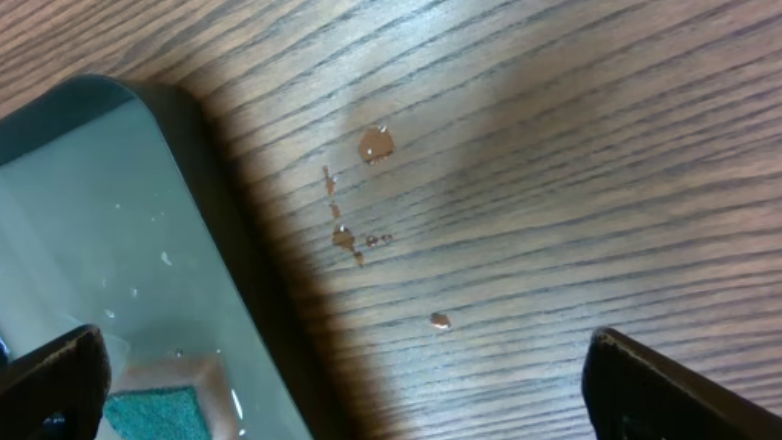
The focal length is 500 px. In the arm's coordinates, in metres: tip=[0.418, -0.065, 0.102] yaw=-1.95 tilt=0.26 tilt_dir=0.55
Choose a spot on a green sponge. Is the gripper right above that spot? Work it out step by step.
Green sponge: at (152, 416)
Spot straight below the gripper: (402, 188)
Offset right in the image ≈ -0.104 m
Offset up in the image ≈ -0.105 m
Image right, in the arm's axes = (cos(yaw), sin(yaw)) = (cos(-1.95), sin(-1.95)) = (-0.370, -0.929)
Image up, in the arm's axes = (-sin(yaw), cos(yaw)) = (0.929, -0.370)
Move = offset right * image right + offset up * image up = -0.104 * (-0.370, -0.929) + (-0.105) * (0.929, -0.370) = (-0.059, 0.135) m
Goal = tip + move = (0.418, -0.065) + (-0.059, 0.135) = (0.359, 0.070) m
Distance to move = sqrt((-0.059)^2 + 0.135^2) = 0.147 m
Lined up (within 0.02 m)? 0.147 >= 0.02, so no
